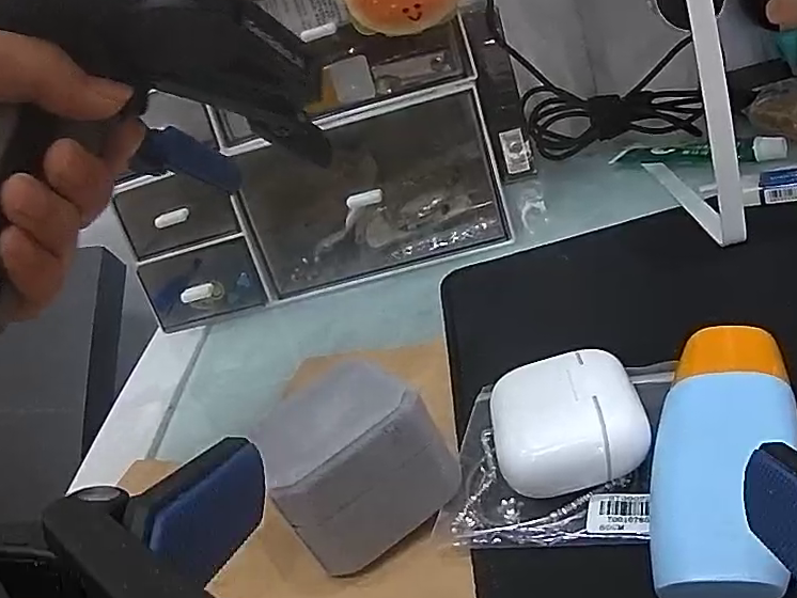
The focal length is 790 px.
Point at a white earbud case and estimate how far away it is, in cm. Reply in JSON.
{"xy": [569, 420], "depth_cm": 21.6}
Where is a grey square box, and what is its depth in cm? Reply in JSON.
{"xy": [355, 481], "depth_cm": 20.9}
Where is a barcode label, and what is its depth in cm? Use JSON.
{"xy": [621, 516], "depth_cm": 20.5}
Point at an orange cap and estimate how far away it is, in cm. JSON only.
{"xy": [733, 356], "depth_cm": 23.0}
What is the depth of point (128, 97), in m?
0.216
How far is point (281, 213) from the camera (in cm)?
41.2
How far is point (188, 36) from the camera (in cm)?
21.8
